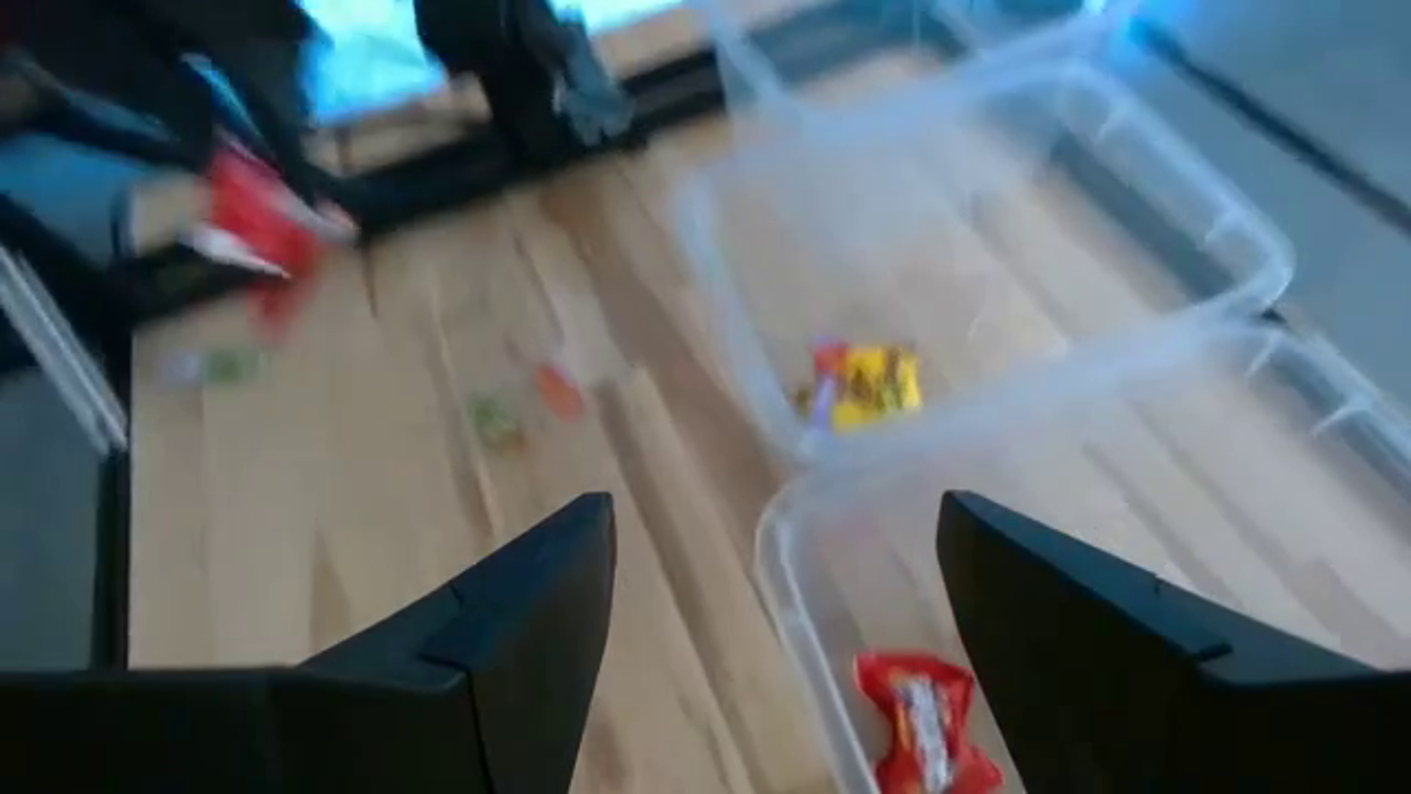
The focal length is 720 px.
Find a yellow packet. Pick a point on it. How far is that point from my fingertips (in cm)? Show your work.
Where the fingertips would meet: at (784, 521), depth ≈ 10.9 cm
Yellow packet: at (867, 378), depth ≈ 43.9 cm
Ahead = object depth - fingertip depth = 43.9 - 10.9 = 33.0 cm
Right of the fingertips ≈ 8.3 cm
Down from the fingertips ≈ -3.1 cm
Straight-line distance = sqrt(ahead^2 + right^2 + down^2) = sqrt(33.0^2 + 8.3^2 + (-3.1)^2) = 34.2 cm
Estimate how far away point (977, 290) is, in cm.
51.7
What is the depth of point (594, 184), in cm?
61.6
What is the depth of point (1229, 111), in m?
1.836
